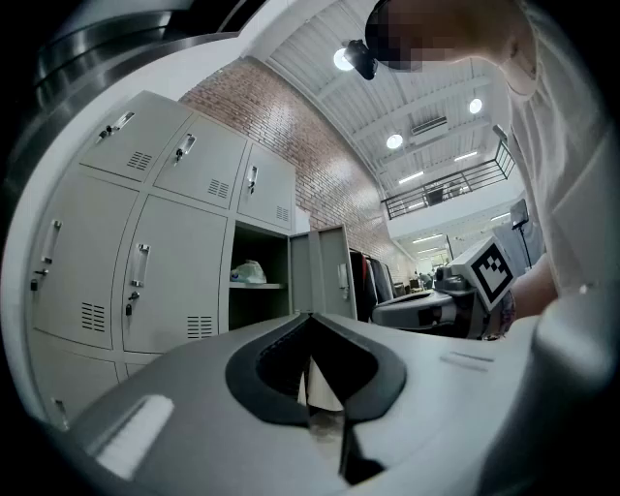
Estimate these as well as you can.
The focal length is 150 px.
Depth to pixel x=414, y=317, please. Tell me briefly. 13.9 centimeters.
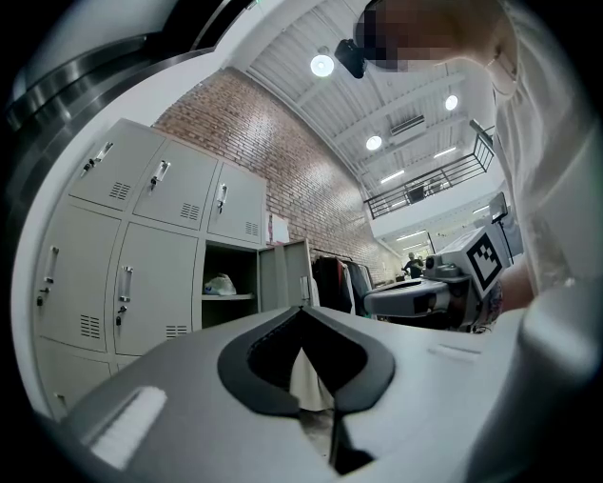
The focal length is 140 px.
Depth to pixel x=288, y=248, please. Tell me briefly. 63.1 centimeters.
